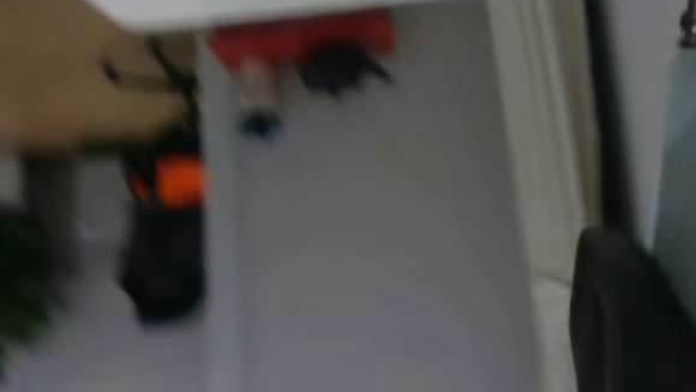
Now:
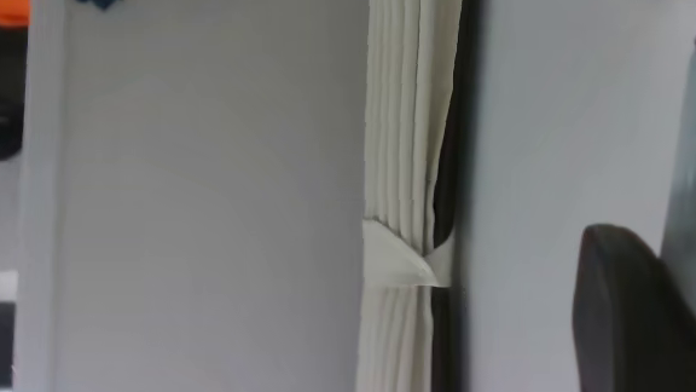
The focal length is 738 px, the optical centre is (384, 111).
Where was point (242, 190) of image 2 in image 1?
[412, 288]
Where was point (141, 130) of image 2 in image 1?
[312, 243]
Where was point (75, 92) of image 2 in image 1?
[250, 218]
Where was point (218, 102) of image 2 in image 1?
[376, 205]
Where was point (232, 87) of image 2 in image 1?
[387, 189]
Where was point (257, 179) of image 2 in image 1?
[426, 275]
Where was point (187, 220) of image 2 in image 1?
[366, 326]
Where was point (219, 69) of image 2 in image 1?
[373, 175]
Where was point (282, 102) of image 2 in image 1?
[435, 195]
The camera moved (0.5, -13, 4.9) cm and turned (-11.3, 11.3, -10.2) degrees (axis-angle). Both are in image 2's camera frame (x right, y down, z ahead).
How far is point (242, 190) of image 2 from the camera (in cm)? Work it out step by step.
Same point in image 1: (412, 288)
Lens distortion: small
Without the rotation = (412, 288) rotated by (11.3, -11.3, 10.2) degrees = (248, 130)
Parallax in y = 130 − 190 = -60 px
Pixels from centre = 130 − 111 = 19 px
Depth = (focal length × move down − pixels from centre × move ahead) / parallax = (738 × (-13) − 19 × 4.9) / (-60) = (-9594 − 93.1) / (-60) = -9687.1 / (-60) = 161.5 cm
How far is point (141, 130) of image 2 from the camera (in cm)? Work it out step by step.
Same point in image 1: (312, 243)
Lens distortion: small
Without the rotation = (312, 243) rotated by (11.3, -11.3, 10.2) degrees = (152, 70)
Parallax in y = 70 − 130 = -60 px
Pixels from centre = 70 − 111 = -41 px
Depth = (focal length × move down − pixels from centre × move ahead) / parallax = (738 × (-13) − (-41) × 4.9) / (-60) = (-9594 − (-200.9)) / (-60) = -9393.1 / (-60) = 156.6 cm
